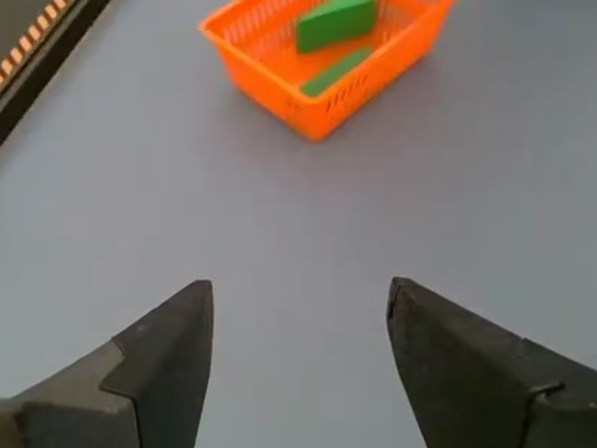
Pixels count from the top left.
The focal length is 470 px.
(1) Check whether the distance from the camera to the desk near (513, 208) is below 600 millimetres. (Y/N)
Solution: Y
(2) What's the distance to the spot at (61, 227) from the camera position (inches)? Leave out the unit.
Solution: 12.3
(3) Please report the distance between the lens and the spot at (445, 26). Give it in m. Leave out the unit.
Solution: 0.385
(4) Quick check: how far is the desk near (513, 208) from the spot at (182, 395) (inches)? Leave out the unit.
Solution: 10.8
